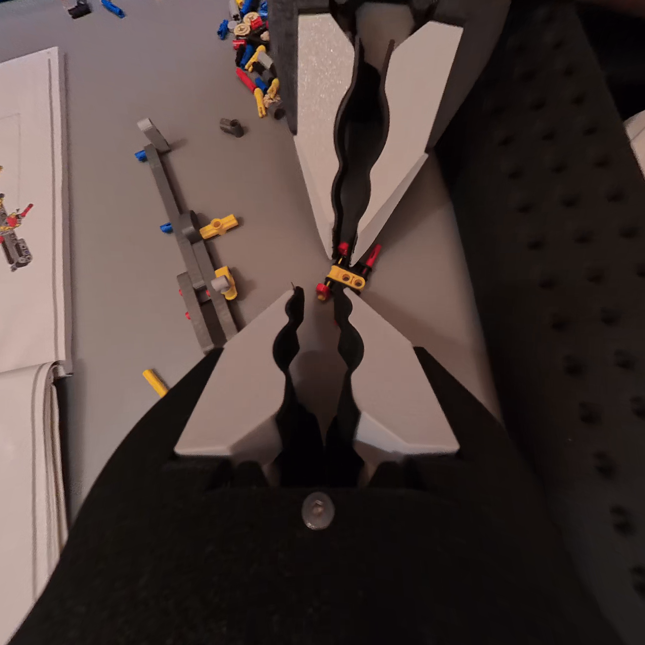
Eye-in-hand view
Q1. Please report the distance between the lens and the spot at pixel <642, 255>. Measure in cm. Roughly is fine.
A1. Approximately 14 cm

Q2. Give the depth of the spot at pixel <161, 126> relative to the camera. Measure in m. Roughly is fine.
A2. Approximately 0.20 m

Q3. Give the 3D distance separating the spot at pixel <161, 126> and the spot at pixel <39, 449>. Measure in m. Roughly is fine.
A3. Approximately 0.22 m

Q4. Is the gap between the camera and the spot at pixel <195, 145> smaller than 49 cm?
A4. Yes

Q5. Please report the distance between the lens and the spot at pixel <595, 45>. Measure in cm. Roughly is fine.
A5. Approximately 20 cm

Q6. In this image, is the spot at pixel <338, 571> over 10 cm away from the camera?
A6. No

